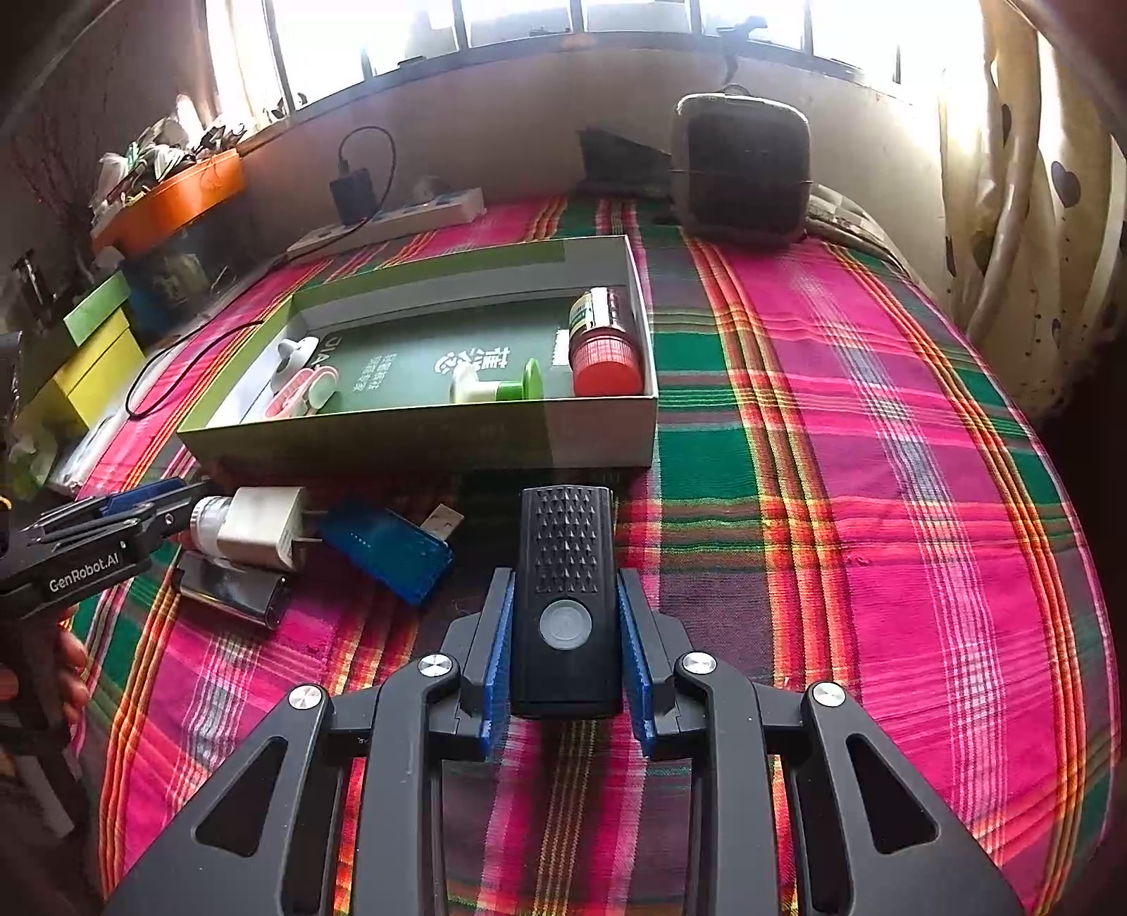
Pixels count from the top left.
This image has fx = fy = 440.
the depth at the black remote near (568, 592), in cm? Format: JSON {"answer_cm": 11.1}
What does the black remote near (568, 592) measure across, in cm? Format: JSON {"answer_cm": 2.7}
